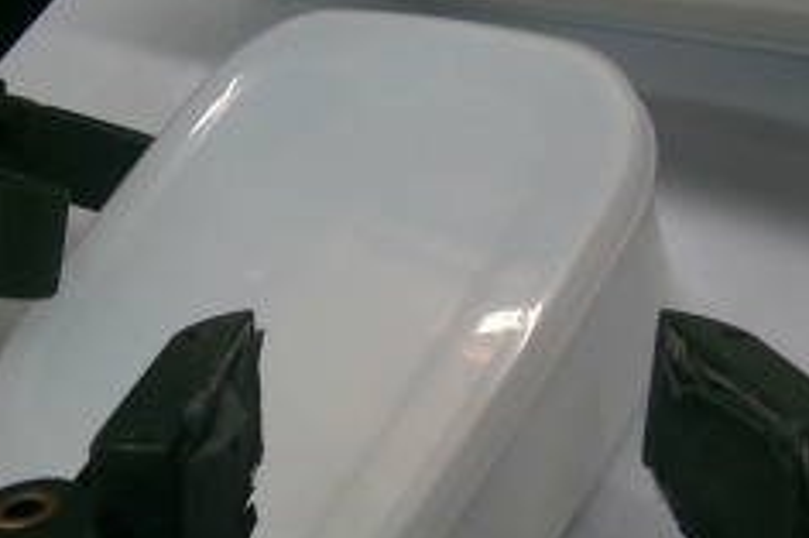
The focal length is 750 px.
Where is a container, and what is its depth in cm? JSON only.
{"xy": [389, 241], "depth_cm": 12.7}
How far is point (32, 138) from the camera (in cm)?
19.6
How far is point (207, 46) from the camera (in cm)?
31.5
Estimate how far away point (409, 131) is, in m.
0.137
